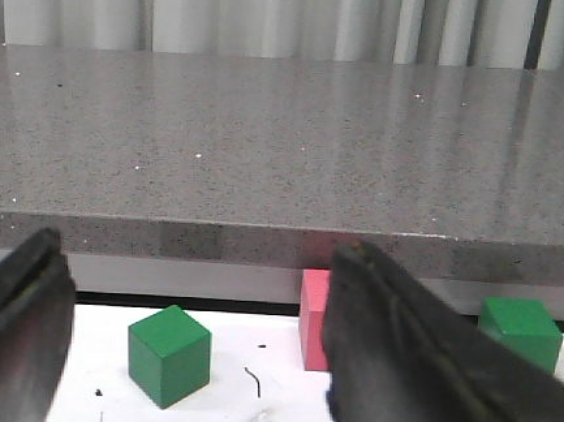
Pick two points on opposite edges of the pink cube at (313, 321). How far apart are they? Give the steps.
Actual size: about 8.1 cm
Endpoints: (312, 369), (315, 270)
Apparent size = sqrt((315 - 312)^2 + (369 - 270)^2) = 99 px
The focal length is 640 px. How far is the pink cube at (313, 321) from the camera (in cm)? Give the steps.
Depth = focal length * actual size / apparent size = 640 * 8.1 / 99 = 52.4 cm
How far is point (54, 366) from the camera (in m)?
0.104
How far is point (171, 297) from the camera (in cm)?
61.7
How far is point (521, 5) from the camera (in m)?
1.115
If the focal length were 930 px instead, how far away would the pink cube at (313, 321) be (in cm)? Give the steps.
Depth = focal length * actual size / apparent size = 930 * 8.1 / 99 = 76.1 cm
